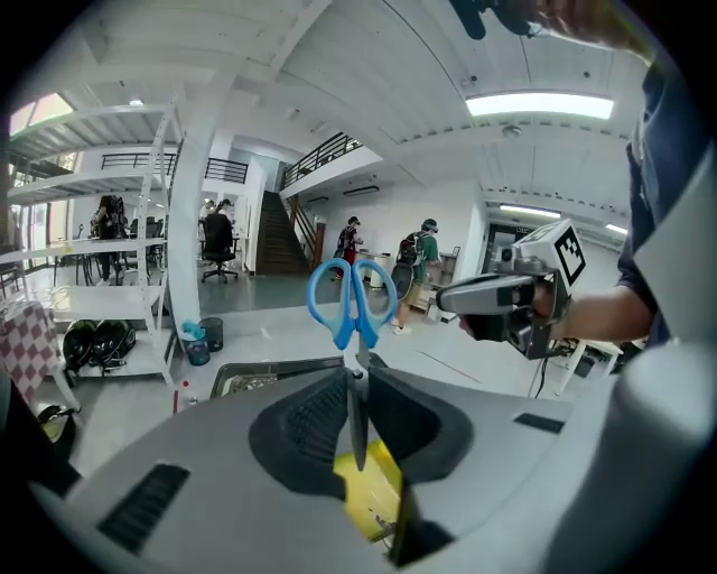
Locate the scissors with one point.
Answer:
(355, 331)

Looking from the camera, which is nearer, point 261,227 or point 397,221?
point 261,227

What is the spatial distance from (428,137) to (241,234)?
4038mm

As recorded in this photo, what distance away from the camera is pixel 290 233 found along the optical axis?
15.146ft

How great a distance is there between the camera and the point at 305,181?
168.33 inches

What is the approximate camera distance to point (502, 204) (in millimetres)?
2425

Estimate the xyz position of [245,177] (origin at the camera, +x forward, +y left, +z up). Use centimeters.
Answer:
(508.7, 425.5, 415.6)

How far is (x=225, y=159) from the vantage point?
436.6 centimetres

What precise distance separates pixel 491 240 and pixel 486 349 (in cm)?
377.9

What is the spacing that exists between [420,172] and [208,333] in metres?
3.915

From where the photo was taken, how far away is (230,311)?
152.5cm

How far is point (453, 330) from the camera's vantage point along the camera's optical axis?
2653 millimetres

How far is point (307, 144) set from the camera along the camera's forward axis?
526.5 centimetres

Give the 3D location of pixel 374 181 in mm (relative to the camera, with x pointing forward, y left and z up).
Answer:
(3701, -420, 2563)

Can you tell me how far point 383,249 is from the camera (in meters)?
3.886

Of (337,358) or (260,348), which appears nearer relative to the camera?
(337,358)

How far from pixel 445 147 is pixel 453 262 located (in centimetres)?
190.7

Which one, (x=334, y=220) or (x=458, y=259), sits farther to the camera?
(x=334, y=220)
